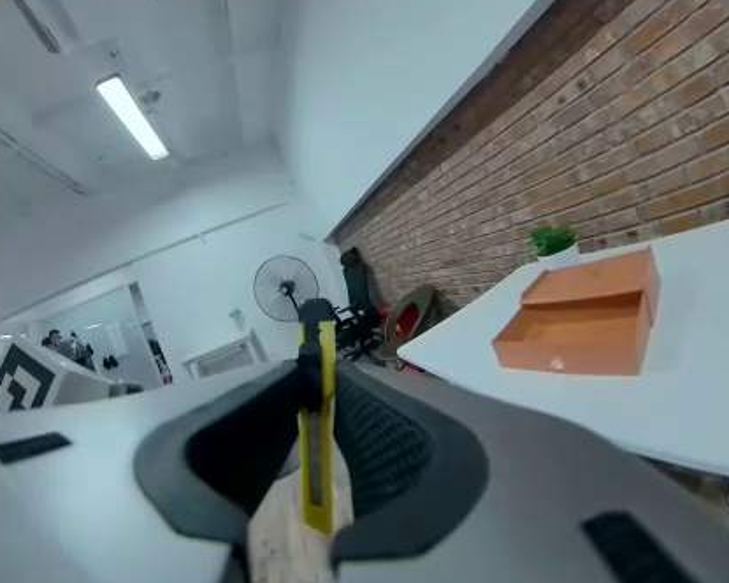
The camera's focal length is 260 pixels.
**Question:** depth of pixel (x=371, y=21)
Spell it out.
**Answer:** Eighty-six centimetres

**Question:** depth of pixel (x=215, y=148)
Spell it out.
**Answer:** Two hundred eighty-nine centimetres

**Question:** depth of pixel (x=90, y=273)
Spell it out.
**Answer:** Two hundred forty centimetres

